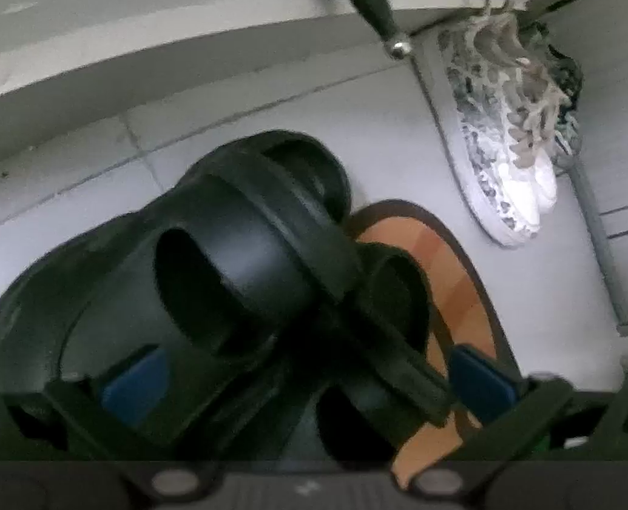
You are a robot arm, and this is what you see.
Depth reading at the surface at (236, 435)?
(A) 12.5 cm
(B) 7.6 cm
(C) 20.5 cm
C

In this picture, how far from the camera is the surface at (571, 116)?
(A) 5.9 cm
(B) 13.0 cm
(C) 28.6 cm
(D) 62.8 cm
D

camera distance: the surface at (394, 378) less than the surface at (22, 338)?
(A) Yes
(B) No
B

Could you estimate how much farther the surface at (219, 98) is from the camera than the surface at (80, 46)?
(A) 14.5 cm
(B) 8.8 cm
(C) 39.0 cm
(D) 23.8 cm
A

